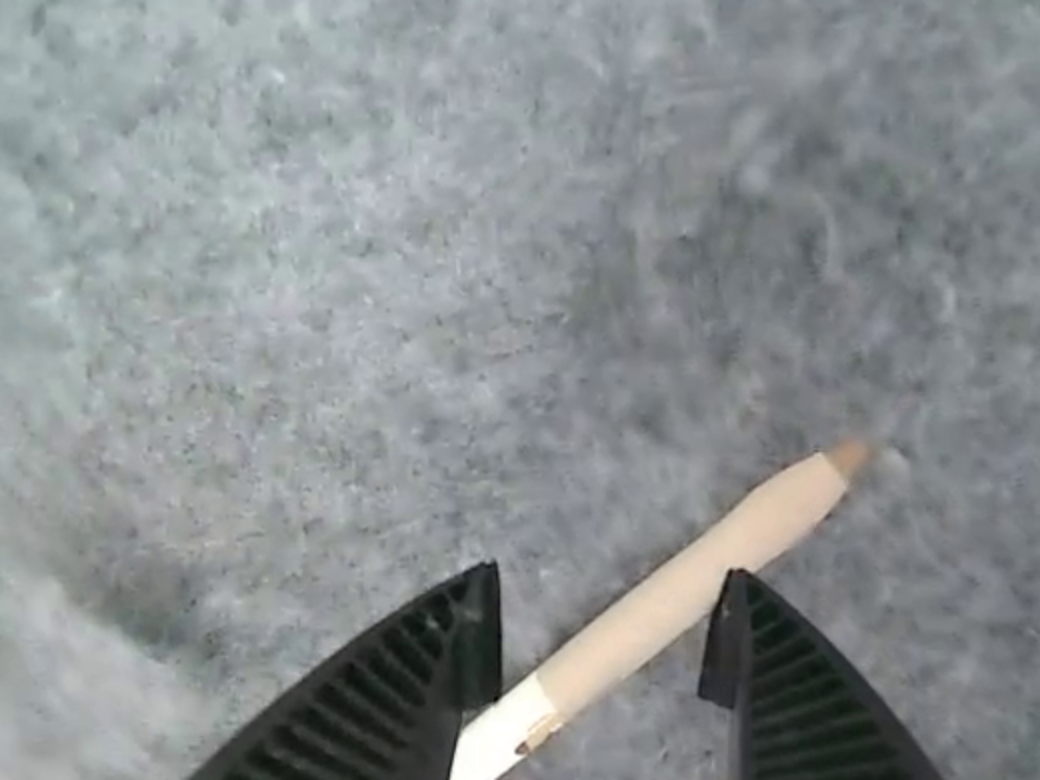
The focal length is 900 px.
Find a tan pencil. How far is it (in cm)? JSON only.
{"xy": [689, 591], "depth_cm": 15.6}
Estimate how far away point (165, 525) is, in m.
0.174
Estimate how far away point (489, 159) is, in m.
0.156
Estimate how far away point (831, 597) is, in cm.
15.7
